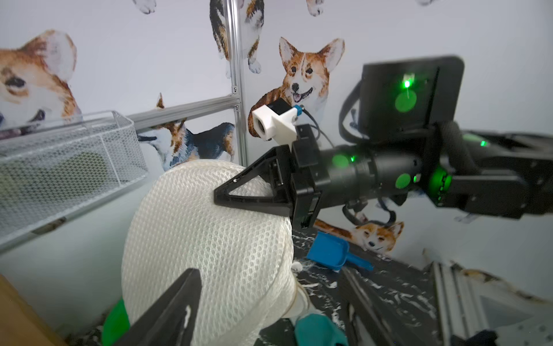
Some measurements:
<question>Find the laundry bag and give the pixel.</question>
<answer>(210, 240)</answer>
